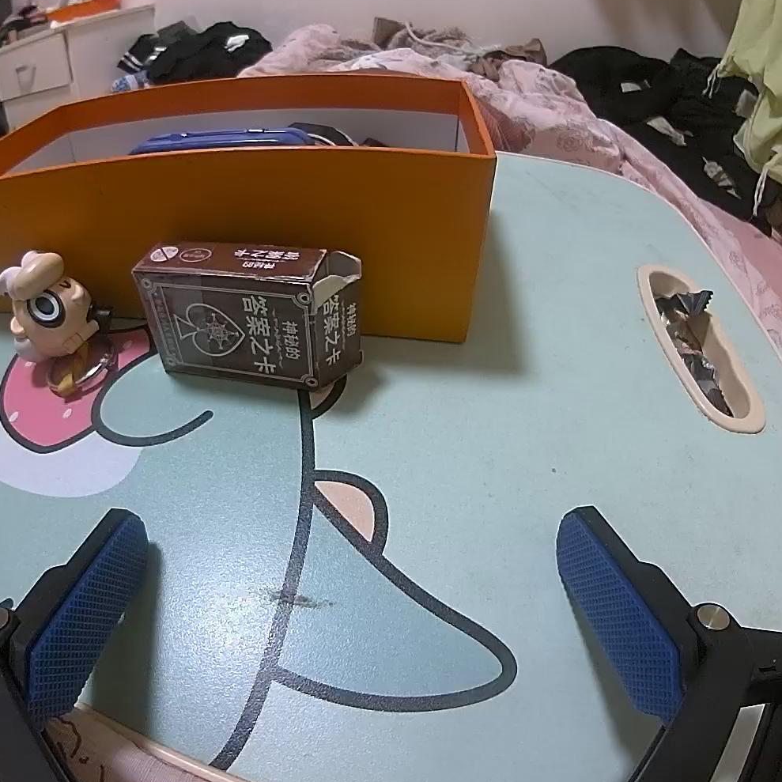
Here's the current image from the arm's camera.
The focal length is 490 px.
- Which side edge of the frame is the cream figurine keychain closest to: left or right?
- left
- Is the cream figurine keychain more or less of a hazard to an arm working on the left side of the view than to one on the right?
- more
